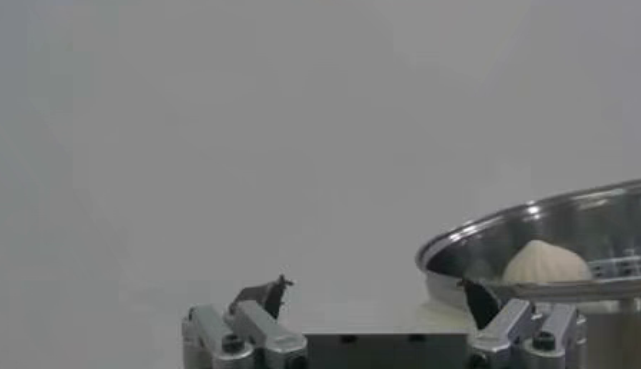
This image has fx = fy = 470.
Operator: how far away is the spot at pixel column 49, row 343 from the camera in this shot
A: 60 centimetres
B: 41 centimetres
C: 28 centimetres
Robot: A
Operator: What distance separates the spot at pixel column 46, row 256 from the camera?
A: 60 centimetres
B: 20 centimetres
C: 34 centimetres
D: 11 centimetres
Robot: A
Operator: Along the viewing direction, how far away is the spot at pixel column 588, row 182?
A: 38 centimetres
B: 70 centimetres
C: 20 centimetres
Robot: B
Operator: I want to know how far the spot at pixel column 211, row 70 is from the camera.
A: 37 centimetres
B: 13 centimetres
C: 62 centimetres
D: 22 centimetres
Robot: C
Operator: How far does the camera sit from the spot at pixel column 6, row 87?
A: 30 centimetres
B: 59 centimetres
Robot: B
